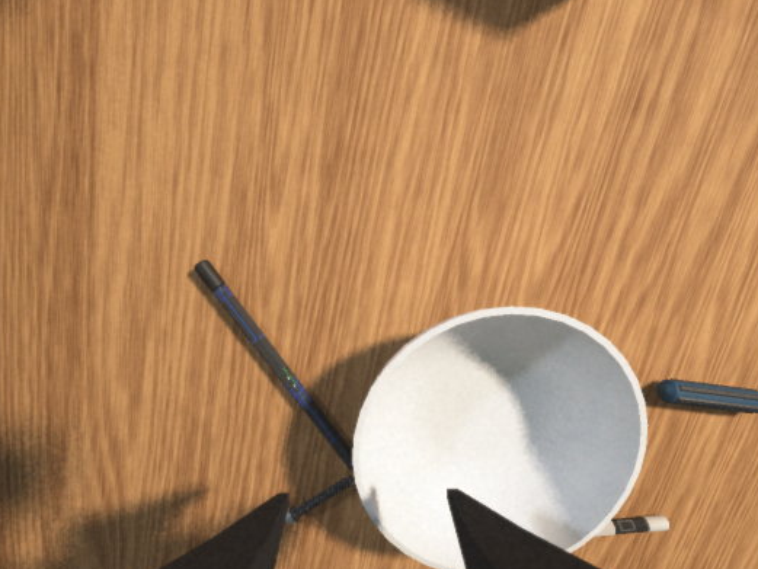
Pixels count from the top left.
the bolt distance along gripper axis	54 mm.
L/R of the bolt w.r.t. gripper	Left.
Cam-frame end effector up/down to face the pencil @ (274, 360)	Up.
